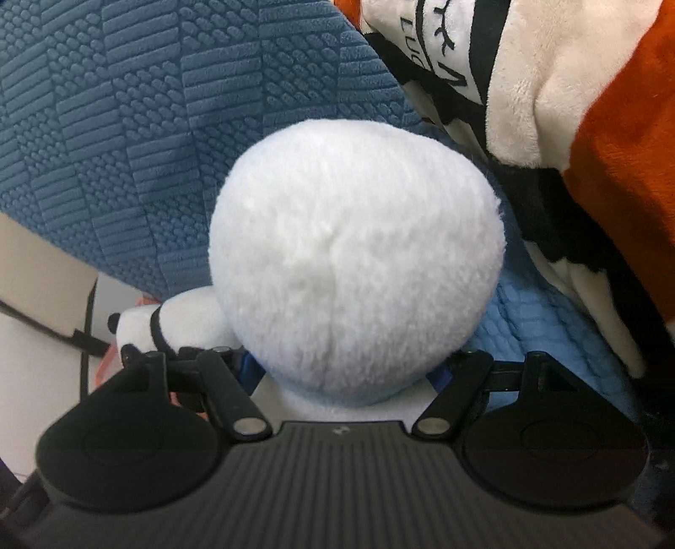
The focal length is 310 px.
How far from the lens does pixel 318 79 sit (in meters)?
0.173

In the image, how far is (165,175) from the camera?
0.617 ft

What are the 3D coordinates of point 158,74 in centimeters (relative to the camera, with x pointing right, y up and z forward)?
(-11.4, 12.0, 14.1)

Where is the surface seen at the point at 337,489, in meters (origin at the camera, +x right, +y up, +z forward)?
(-0.001, -0.036, 0.042)

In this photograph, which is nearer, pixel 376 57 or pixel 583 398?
pixel 583 398

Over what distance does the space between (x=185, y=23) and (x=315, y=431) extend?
0.208 m

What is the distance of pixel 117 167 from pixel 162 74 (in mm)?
74

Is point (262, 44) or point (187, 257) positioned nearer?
point (262, 44)

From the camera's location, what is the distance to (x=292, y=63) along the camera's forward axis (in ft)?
0.533

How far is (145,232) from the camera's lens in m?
0.211

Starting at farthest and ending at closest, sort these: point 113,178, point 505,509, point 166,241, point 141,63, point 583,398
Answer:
point 166,241 > point 113,178 > point 141,63 > point 583,398 > point 505,509

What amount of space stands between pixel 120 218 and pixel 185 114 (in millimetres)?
98

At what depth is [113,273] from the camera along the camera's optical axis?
0.224 metres

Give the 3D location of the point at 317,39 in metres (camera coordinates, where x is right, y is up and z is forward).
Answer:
(-0.016, 0.140, 0.153)

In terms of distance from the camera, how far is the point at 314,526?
3.5cm

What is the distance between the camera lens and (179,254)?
0.234 meters

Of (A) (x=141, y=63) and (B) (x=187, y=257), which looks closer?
(A) (x=141, y=63)

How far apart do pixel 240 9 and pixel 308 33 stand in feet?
0.149

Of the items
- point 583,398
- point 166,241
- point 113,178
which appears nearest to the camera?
point 583,398

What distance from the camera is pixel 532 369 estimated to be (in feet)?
0.246

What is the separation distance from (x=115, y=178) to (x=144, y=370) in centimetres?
17.5

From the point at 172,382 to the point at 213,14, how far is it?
0.190 meters

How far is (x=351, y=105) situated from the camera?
0.627 ft
